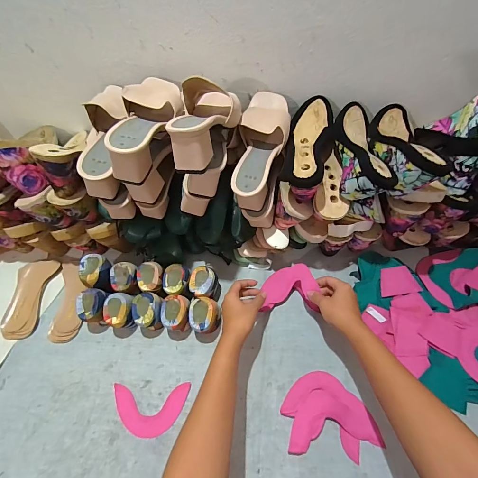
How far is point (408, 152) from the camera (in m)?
0.479
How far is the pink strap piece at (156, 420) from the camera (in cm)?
51.1
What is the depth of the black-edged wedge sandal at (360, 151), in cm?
51.6
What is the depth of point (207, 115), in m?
0.420
